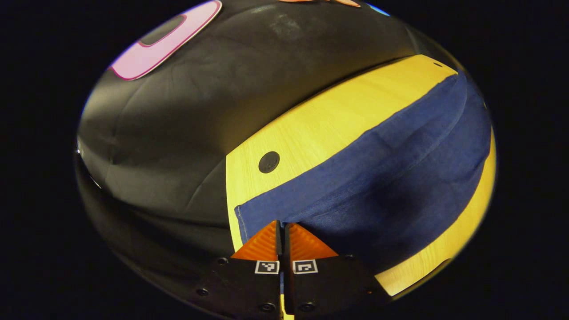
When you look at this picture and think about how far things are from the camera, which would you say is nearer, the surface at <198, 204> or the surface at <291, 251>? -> The surface at <291, 251>.
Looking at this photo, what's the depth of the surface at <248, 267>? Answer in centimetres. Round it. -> About 6 cm.
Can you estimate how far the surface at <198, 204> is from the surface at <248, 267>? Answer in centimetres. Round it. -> About 56 cm.
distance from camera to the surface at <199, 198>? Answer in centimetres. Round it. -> About 47 cm.
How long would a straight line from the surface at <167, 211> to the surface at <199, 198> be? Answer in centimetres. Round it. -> About 19 cm.
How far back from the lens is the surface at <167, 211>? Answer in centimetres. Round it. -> About 42 cm.
